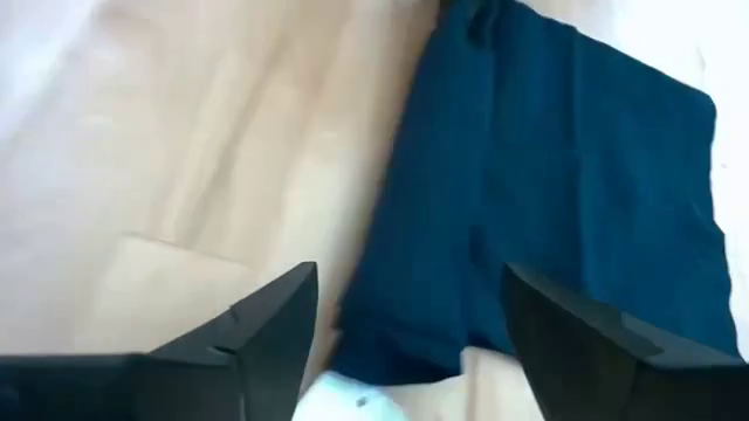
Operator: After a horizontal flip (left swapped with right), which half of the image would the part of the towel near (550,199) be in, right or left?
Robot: left
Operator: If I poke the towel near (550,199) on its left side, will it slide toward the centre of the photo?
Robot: no
